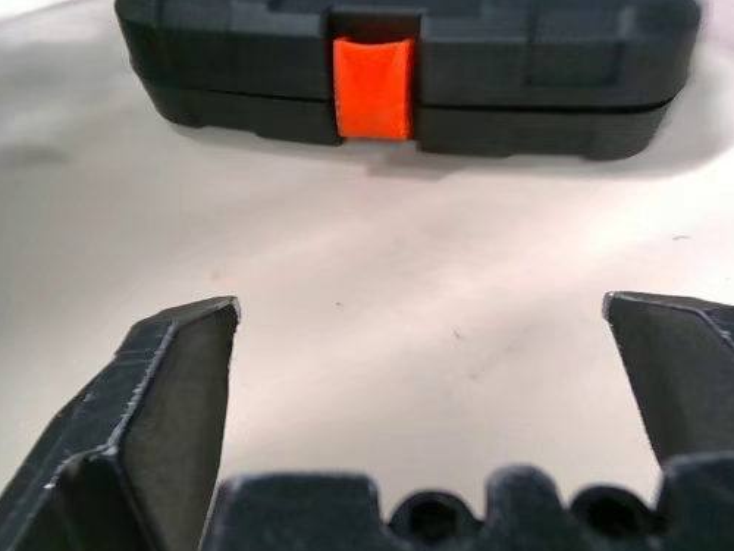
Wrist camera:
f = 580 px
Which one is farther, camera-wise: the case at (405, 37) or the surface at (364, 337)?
The case at (405, 37).

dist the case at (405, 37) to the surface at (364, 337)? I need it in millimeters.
104 mm.

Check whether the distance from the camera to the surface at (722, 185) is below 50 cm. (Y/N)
Y.

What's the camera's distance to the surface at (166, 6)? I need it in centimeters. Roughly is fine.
22 cm.

